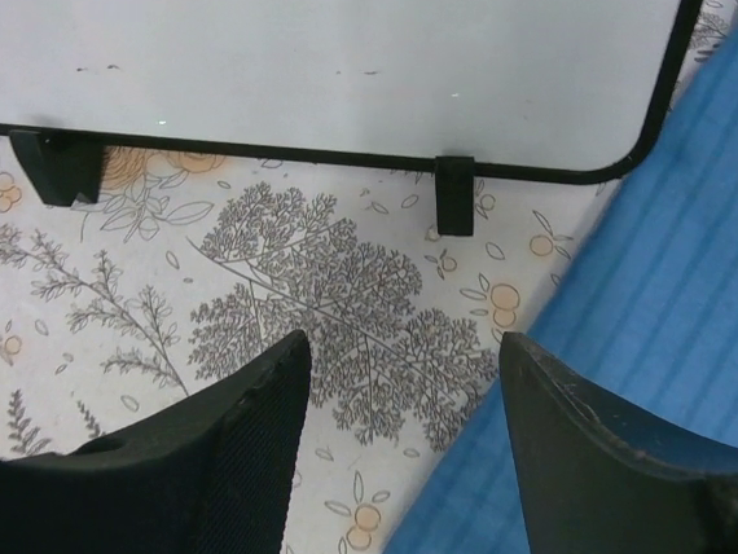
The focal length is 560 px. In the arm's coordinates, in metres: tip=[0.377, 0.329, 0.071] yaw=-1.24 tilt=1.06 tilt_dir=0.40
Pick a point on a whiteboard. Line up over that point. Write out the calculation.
Whiteboard: pixel (486, 60)
Where the gripper would land: (427, 355)
Error right in the image: about 0.023 m
Error up in the image: about 0.082 m
Image right, in the arm's axes = (cos(yaw), sin(yaw)) = (cos(-1.24), sin(-1.24)) = (0.325, -0.946)
Image up, in the arm's axes = (-sin(yaw), cos(yaw)) = (0.946, 0.325)
Move = error right * image right + error up * image up = 0.023 * (0.325, -0.946) + 0.082 * (0.946, 0.325) = (0.085, 0.005) m
New position = tip + move = (0.377, 0.329) + (0.085, 0.005) = (0.462, 0.334) m
Distance to move = sqrt(0.085^2 + 0.005^2) = 0.085 m
Lined up to begin with (within 0.02 m)? 0.085 >= 0.02, so no
